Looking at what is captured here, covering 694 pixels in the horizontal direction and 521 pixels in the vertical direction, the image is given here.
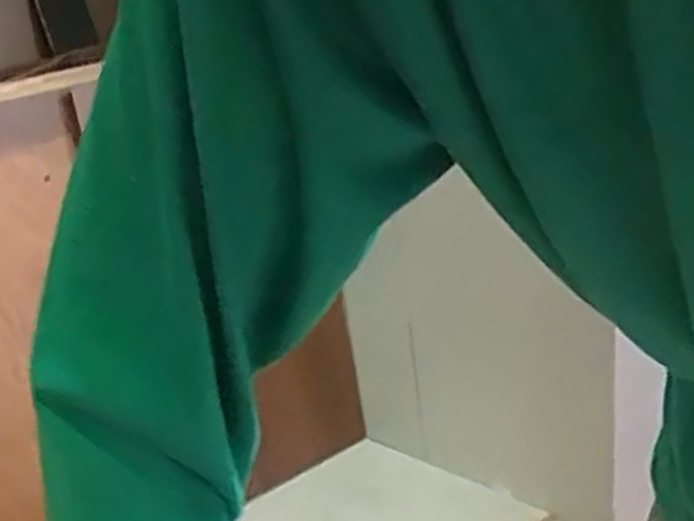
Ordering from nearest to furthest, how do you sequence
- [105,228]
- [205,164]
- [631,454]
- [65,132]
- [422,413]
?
[205,164]
[105,228]
[631,454]
[65,132]
[422,413]

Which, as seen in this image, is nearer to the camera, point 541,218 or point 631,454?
point 541,218

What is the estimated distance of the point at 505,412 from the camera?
3.643ft

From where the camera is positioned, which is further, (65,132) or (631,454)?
(65,132)

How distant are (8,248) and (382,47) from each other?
30.58 inches

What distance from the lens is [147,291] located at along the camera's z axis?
291 mm

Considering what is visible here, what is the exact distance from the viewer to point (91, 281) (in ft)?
0.991

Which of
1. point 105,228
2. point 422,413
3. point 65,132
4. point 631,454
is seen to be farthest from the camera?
point 422,413

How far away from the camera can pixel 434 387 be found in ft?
3.772

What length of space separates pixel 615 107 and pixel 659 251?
0.050m

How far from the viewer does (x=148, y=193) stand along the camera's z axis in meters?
0.283

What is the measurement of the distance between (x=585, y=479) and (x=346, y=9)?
2.999 feet

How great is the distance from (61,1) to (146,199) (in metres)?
1.061

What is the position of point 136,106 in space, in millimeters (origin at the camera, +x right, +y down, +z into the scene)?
(-71, -51, 273)

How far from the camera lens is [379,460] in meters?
1.208

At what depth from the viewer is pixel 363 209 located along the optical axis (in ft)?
0.991

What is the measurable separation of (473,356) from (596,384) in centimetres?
15.5

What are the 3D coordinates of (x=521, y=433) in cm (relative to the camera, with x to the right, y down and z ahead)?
(22.1, 22.5, 109.6)

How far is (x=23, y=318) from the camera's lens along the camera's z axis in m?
0.929

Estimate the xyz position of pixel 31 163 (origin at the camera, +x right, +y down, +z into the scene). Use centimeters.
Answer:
(-36.3, -11.3, 91.9)

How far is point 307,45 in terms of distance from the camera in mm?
253

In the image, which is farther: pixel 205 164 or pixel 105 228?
pixel 105 228

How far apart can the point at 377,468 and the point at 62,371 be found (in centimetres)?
94.2
